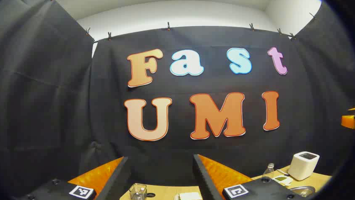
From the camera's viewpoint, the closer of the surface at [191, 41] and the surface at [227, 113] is the surface at [227, 113].
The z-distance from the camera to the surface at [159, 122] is 85 centimeters.
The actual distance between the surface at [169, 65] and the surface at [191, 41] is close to 31 centimeters.
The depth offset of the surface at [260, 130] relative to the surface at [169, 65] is -20 centimeters.
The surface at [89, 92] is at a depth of 85 centimeters.
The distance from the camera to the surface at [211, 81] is 89 centimeters.
